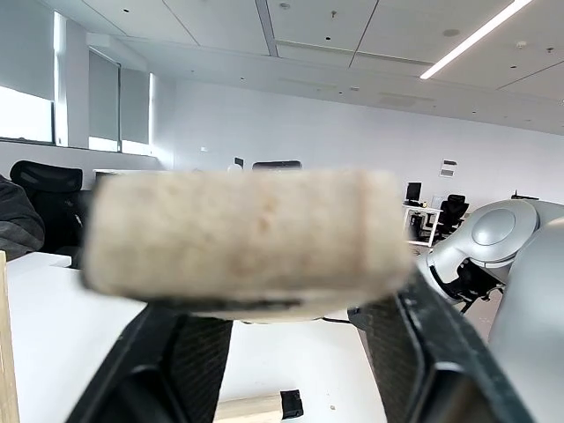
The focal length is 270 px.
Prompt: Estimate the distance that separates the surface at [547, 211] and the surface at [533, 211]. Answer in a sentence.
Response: From the surface at [547, 211] to the surface at [533, 211] it is 1.1cm.

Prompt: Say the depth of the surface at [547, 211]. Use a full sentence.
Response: The distance between the camera and the surface at [547, 211] comes out to 26.8cm.

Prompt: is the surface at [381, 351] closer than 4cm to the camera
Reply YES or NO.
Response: NO.

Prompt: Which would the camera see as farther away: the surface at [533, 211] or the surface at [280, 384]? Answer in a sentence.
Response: Measured from the camera, the farther of the surface at [533, 211] and the surface at [280, 384] is the surface at [280, 384].

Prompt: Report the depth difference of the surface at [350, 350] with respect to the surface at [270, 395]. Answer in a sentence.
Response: In this image, the surface at [350, 350] is behind the surface at [270, 395] by roughly 12.7cm.

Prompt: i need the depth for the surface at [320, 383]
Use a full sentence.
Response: The distance between the camera and the surface at [320, 383] comes out to 42.8cm.

